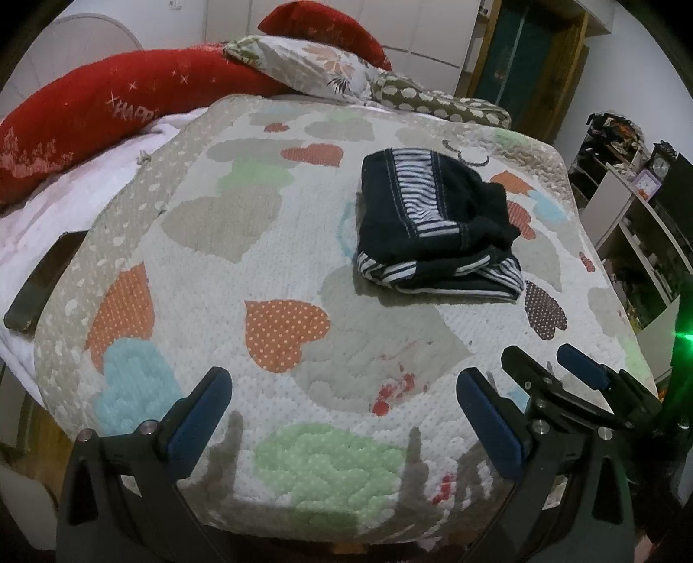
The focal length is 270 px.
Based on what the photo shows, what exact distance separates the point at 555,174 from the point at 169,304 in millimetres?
707

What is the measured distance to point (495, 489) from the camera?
12.5cm

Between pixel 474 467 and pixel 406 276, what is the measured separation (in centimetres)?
14.4

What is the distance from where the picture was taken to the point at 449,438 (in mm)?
143

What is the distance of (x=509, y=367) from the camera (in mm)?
143

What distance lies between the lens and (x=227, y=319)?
0.555ft

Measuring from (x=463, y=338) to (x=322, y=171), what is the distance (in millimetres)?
249

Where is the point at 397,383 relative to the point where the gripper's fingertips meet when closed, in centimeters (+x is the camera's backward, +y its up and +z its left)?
(-3.0, -2.5, -3.4)

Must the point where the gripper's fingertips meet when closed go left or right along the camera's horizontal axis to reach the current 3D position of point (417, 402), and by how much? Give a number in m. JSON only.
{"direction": "right", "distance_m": 0.047}

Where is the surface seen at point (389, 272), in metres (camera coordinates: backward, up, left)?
(-0.182, 0.012, -0.031)

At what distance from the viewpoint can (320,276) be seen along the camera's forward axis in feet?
0.67

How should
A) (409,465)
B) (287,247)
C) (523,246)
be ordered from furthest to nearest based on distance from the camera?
1. (523,246)
2. (287,247)
3. (409,465)

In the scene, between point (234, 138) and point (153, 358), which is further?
point (234, 138)

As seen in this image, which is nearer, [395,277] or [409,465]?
[409,465]

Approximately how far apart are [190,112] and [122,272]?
512 mm

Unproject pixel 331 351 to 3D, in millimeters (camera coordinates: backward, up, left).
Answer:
(-168, -39, 8)

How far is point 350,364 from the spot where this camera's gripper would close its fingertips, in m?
0.04

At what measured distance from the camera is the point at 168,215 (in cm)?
22.6

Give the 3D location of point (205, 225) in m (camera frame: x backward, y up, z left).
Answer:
(-0.222, 0.061, 0.132)

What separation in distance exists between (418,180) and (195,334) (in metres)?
0.21

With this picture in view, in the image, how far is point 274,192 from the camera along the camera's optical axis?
26.6 cm

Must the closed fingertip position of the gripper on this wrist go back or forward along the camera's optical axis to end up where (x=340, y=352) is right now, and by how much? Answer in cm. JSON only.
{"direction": "forward", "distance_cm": 3.8}

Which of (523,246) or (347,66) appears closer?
(523,246)

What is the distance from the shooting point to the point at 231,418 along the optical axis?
134 mm

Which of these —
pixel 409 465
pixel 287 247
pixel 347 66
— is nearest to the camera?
pixel 409 465

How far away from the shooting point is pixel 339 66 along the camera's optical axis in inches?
21.18

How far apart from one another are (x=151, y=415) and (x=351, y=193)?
27.6 centimetres
